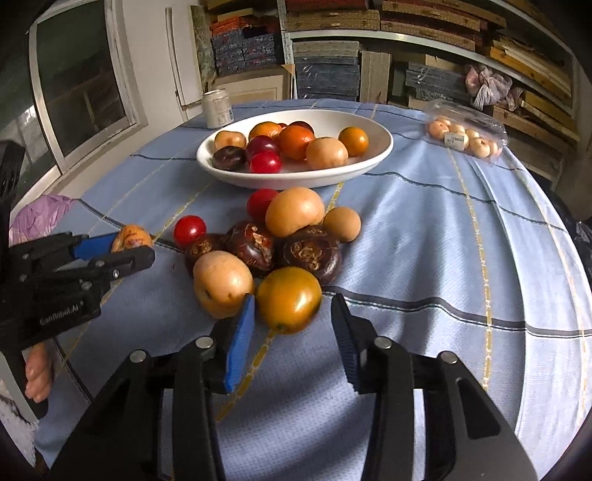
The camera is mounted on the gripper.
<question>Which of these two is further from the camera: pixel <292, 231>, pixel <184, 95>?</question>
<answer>Pixel <184, 95></answer>
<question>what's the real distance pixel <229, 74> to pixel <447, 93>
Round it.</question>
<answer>1.44 metres</answer>
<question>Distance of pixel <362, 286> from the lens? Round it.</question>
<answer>0.15 metres</answer>
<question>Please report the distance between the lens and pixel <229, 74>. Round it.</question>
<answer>1.27 metres</answer>
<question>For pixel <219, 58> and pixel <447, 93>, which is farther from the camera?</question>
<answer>Pixel <219, 58></answer>
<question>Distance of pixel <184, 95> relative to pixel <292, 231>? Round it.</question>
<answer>1.63 metres</answer>
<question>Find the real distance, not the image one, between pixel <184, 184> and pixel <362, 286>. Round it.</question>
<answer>0.26 metres</answer>
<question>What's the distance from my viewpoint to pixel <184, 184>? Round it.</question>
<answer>0.28 metres</answer>
